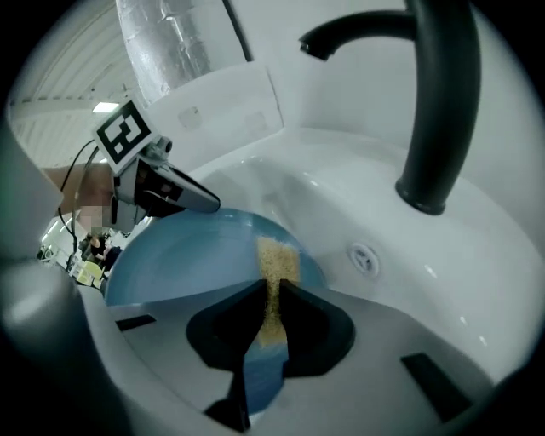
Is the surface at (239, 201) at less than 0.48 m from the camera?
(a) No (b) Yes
(b)
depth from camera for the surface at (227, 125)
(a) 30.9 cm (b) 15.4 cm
(a)
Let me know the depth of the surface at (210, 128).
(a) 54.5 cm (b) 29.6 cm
(b)
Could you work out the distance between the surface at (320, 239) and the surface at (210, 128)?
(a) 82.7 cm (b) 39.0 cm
(b)
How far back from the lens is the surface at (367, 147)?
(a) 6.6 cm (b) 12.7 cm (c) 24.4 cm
(b)
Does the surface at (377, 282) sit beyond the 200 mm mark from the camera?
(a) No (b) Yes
(a)
